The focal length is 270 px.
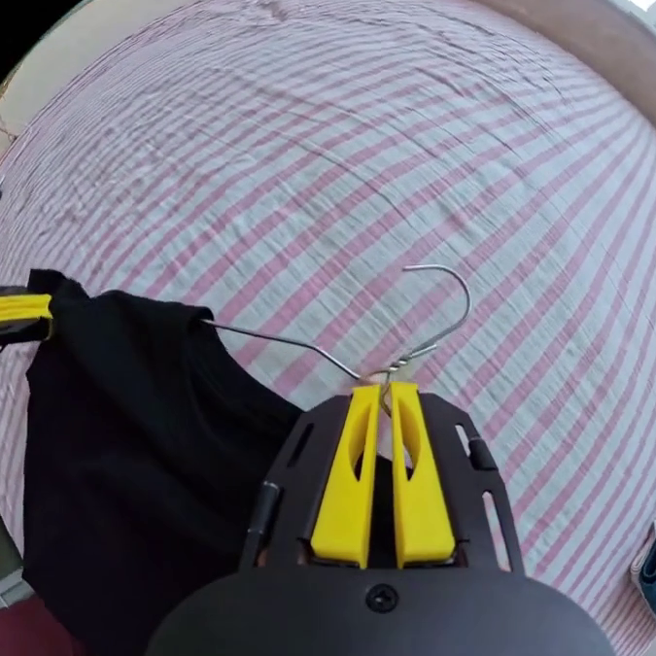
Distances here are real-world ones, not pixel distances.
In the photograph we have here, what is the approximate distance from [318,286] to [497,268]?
0.18m

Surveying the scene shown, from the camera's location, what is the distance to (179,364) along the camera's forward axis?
0.22 metres

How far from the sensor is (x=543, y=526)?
17.0 cm

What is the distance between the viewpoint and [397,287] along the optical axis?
0.806ft

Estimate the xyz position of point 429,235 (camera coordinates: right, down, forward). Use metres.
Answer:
(0.096, -0.096, 0.259)

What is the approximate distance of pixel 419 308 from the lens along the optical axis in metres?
0.24

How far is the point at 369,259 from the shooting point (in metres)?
0.25

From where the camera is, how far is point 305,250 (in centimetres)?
26.1

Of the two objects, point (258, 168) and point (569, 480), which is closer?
point (569, 480)

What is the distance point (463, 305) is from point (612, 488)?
0.990 feet

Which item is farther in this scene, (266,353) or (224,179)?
(224,179)

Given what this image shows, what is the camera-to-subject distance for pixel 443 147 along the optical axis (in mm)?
295

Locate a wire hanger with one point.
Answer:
[397,364]

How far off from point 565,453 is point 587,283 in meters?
0.21

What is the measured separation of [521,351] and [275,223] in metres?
0.27

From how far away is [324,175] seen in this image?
0.941ft

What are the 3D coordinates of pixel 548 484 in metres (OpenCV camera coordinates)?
(0.221, 0.150, 0.184)
